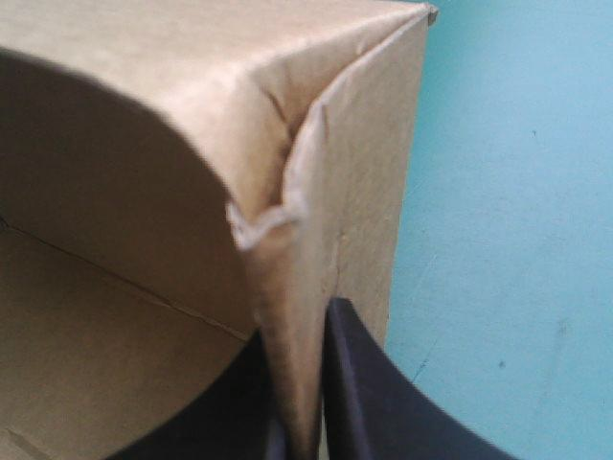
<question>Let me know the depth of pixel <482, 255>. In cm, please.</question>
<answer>26.3 centimetres</answer>
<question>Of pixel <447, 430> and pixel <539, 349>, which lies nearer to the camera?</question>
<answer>pixel <447, 430></answer>
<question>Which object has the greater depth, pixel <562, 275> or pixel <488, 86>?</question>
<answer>pixel <488, 86></answer>
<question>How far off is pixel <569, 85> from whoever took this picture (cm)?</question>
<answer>33.7 centimetres</answer>
